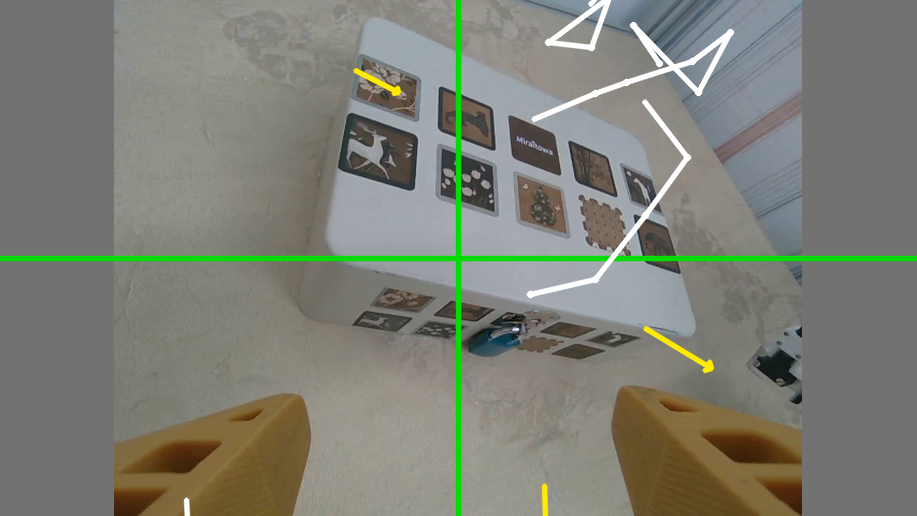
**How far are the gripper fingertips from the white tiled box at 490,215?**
around 14.9 centimetres

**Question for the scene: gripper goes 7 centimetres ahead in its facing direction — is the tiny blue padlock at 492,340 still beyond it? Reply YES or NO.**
YES

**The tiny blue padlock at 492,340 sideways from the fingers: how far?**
2.2 centimetres to the right

